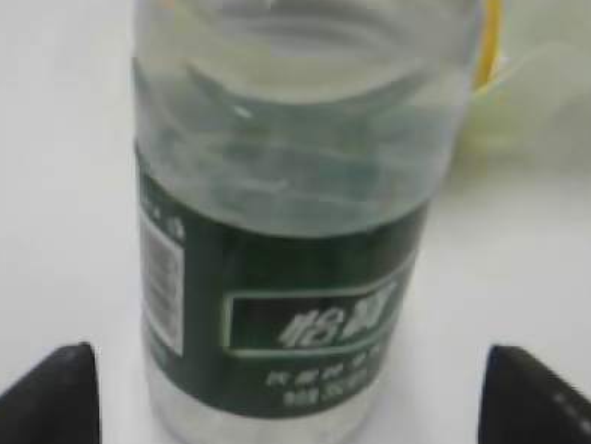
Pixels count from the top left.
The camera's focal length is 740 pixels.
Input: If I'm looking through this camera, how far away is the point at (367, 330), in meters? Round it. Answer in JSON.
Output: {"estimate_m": 0.15}
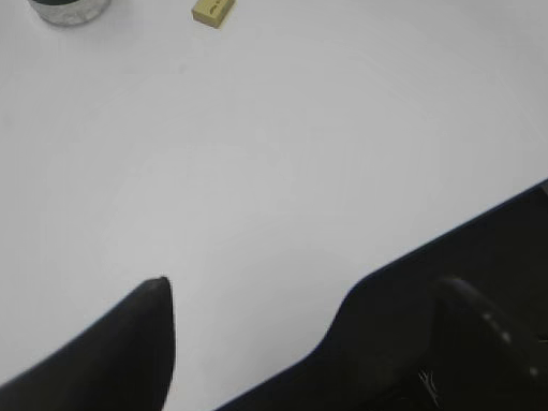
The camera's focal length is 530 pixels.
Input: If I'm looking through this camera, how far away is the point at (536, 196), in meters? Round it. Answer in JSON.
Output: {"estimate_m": 1.20}
